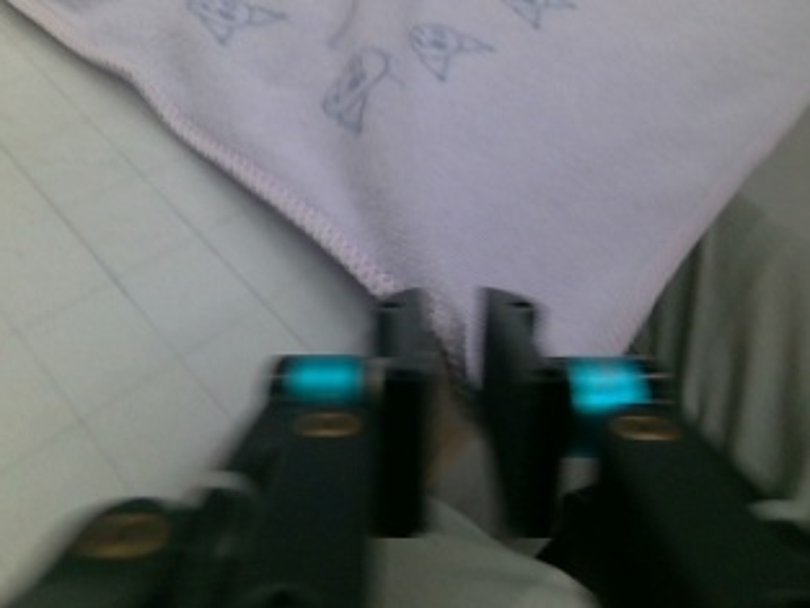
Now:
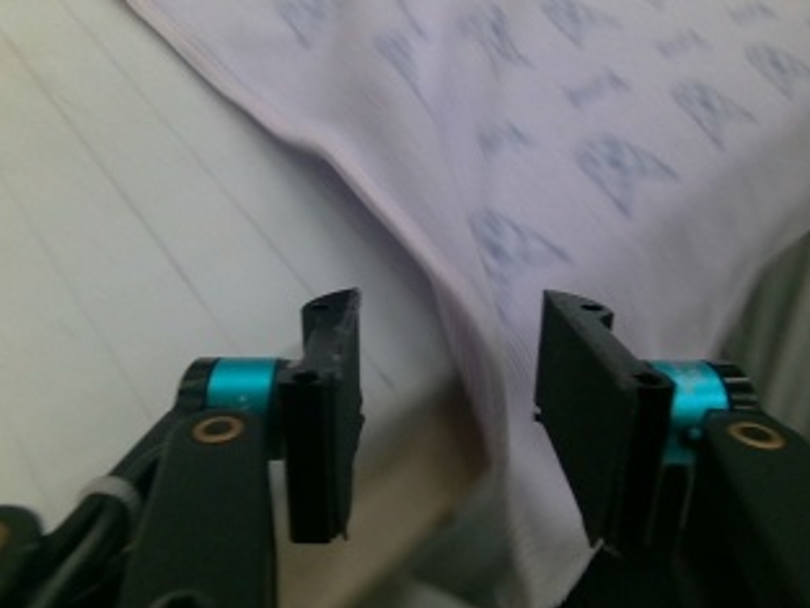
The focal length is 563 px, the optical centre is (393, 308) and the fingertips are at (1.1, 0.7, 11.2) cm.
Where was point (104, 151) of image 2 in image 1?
[28, 159]
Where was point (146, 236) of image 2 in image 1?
[78, 247]
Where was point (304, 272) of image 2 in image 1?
[245, 273]
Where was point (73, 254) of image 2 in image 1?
out of view
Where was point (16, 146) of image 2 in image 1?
out of view
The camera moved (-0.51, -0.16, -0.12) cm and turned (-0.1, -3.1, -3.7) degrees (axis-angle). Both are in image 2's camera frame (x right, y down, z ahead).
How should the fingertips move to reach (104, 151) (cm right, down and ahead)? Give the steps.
In image 1: (28, 159)
Lens distortion: small
Corrected for the turn = (28, 159) rotated by (0.1, 3.1, 3.7) degrees = (80, 141)
Disparity in x = 80 - 104 = -24 px
Pixels from centre = 80 - 393 = -313 px
Depth = (focal length × move right - pixels from centre × move ahead) / disparity = (563 × (-0.51) - (-313) × (-0.12)) / (-24) = (-287.13 - 37.56) / (-24) = -324.69 / (-24) = 13.5 cm
Right of the camera = (x - centre x) × depth / focal length = (104 - 393) × 13.5 / 563 = -6.9 cm
Down from the camera = (y - centre y) × depth / focal length = (151 - 308) × 13.5 / 563 = -3.8 cm
Offset = (right, down, depth) - fingertips = (-6.9, -3.8, 13.5) - (1.1, 0.7, 11.2) = (-8.0, -4.5, 2.3) cm
Would closing now pinch that exact spot? no
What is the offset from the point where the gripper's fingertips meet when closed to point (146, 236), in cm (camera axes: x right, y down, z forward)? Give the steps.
In image 1: (78, 247)
Lens distortion: small
Corrected for the turn = (78, 247) rotated by (0.1, 3.1, 3.7) degrees = (121, 229)
Disparity in x = 121 - 146 = -25 px
Pixels from centre = 121 - 393 = -272 px
Depth = (focal length × move right - pixels from centre × move ahead) / disparity = (563 × (-0.51) - (-272) × (-0.12)) / (-25) = (-287.13 - 32.64) / (-25) = -319.77 / (-25) = 12.8 cm
Right of the camera = (x - centre x) × depth / focal length = (146 - 393) × 12.8 / 563 = -5.6 cm
Down from the camera = (y - centre y) × depth / focal length = (236 - 308) × 12.8 / 563 = -1.6 cm
Offset = (right, down, depth) - fingertips = (-5.6, -1.6, 12.8) - (1.1, 0.7, 11.2) = (-6.7, -2.3, 1.6) cm
Would closing now pinch that exact spot? no
